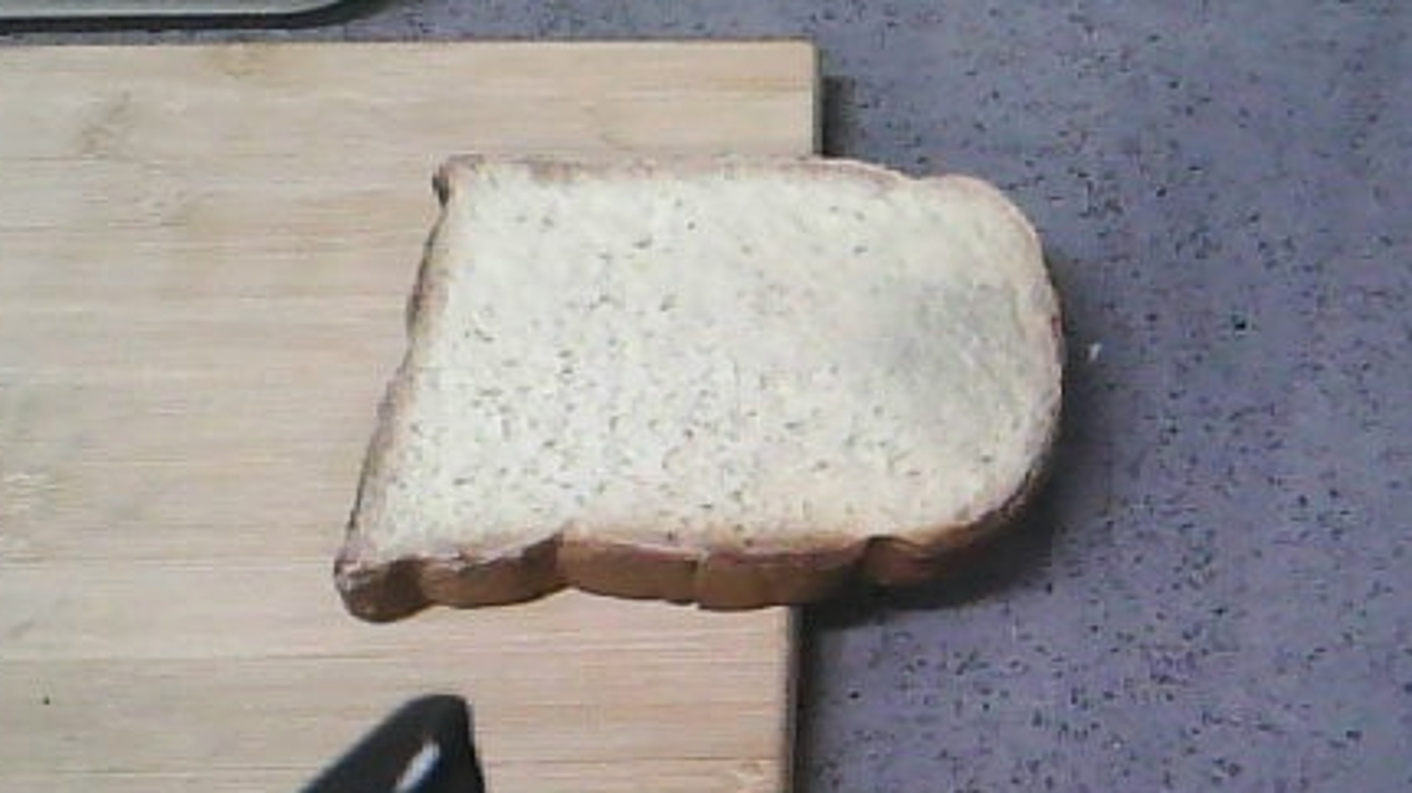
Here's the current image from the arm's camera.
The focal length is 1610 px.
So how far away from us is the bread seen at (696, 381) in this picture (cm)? 32.9cm.
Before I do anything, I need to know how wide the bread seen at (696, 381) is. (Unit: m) 0.136m.
